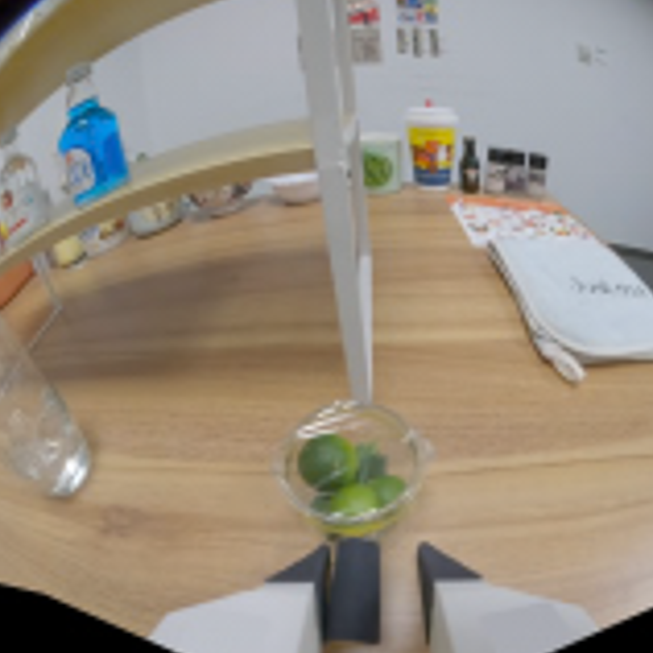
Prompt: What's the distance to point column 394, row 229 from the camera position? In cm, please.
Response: Looks like 44.2 cm.

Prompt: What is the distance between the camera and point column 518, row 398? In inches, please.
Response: Depth: 8.3 in.

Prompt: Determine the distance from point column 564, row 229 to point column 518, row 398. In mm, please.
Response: I get 353 mm.

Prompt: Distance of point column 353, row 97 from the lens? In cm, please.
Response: 27.4 cm or so.

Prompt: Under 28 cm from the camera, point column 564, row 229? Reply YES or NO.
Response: NO

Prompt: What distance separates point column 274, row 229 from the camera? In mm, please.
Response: Its depth is about 493 mm.

